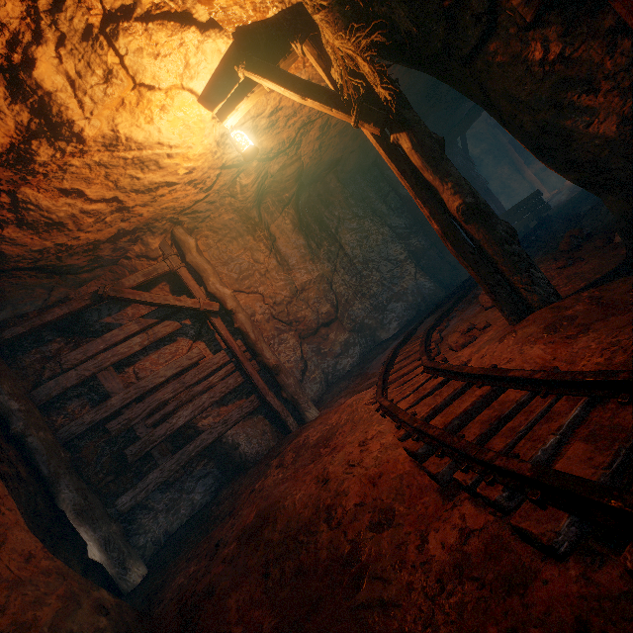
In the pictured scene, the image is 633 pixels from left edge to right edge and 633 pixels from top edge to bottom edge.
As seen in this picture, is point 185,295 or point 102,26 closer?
point 102,26

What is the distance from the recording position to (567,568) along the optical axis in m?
1.19

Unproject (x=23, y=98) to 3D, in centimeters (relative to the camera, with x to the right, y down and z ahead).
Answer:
(-258, -192, 279)

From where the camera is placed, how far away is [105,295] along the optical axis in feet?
17.0

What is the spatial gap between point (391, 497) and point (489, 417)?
91 cm

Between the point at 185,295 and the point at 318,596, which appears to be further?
the point at 185,295

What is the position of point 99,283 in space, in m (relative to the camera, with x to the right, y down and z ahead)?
(-4.16, -0.63, 6.06)

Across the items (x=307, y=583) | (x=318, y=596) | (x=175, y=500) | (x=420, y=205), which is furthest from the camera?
(x=175, y=500)

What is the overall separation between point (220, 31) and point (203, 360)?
4925mm

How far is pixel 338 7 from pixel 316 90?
27.2 inches

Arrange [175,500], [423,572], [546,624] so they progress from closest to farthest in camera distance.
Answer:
[546,624] → [423,572] → [175,500]

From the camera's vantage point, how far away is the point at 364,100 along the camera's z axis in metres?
3.38

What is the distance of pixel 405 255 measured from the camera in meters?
9.29

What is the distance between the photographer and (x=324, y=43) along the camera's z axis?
319 centimetres

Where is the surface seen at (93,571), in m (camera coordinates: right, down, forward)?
(-3.03, 3.46, 4.30)

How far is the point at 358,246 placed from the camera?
8938 mm

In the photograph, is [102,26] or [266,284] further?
[266,284]

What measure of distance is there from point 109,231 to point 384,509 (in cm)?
549

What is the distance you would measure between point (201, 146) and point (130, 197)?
130cm

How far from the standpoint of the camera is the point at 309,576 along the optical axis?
2195mm

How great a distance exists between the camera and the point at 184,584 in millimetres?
3061

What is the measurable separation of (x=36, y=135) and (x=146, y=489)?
188 inches

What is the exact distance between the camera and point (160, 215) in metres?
5.54
